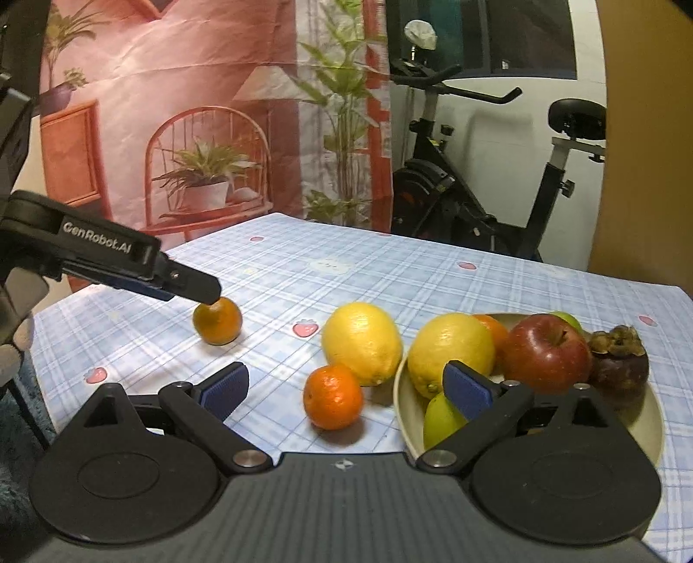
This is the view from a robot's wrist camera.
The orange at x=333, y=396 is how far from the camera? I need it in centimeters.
17.2 centimeters
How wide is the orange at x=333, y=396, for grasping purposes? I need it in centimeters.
3.4 centimeters
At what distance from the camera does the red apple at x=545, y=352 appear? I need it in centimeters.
15.1 centimeters
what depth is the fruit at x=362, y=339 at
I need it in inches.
8.0 inches
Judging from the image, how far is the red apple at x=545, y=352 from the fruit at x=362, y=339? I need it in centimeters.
11.2 centimeters
